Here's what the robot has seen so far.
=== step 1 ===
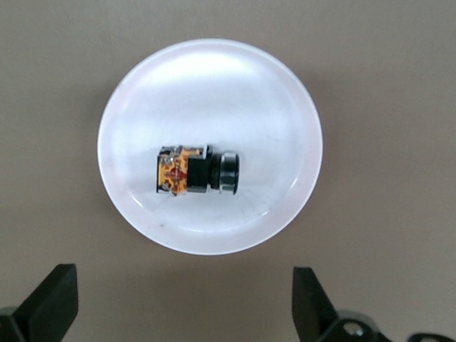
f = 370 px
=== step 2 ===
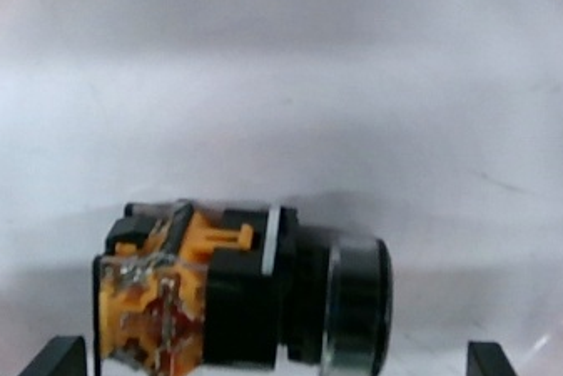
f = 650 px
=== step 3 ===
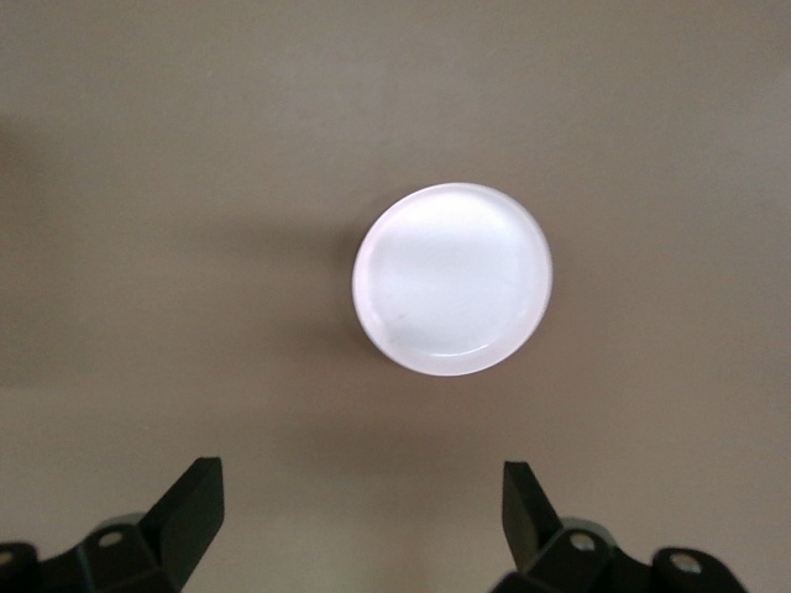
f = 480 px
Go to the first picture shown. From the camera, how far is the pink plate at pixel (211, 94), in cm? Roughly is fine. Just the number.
31
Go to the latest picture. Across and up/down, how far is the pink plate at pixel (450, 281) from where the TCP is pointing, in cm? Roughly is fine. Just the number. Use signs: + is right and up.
(6, 4)
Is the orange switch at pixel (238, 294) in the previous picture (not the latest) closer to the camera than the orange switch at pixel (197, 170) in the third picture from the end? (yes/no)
yes
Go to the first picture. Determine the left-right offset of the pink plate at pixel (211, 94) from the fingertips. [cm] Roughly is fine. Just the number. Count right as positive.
1
